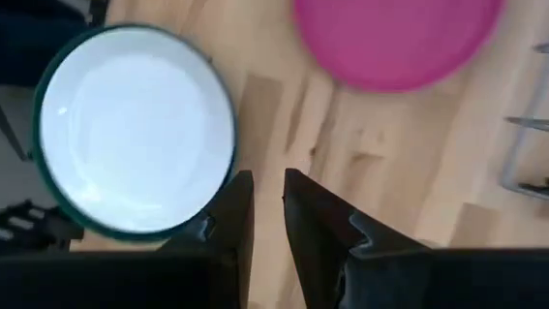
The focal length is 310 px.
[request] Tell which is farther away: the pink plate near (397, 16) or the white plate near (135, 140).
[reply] That's the white plate.
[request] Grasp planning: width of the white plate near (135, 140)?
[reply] Somewhere near 23.7 centimetres.
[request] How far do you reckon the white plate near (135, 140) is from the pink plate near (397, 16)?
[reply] Estimated: 33.0 centimetres.
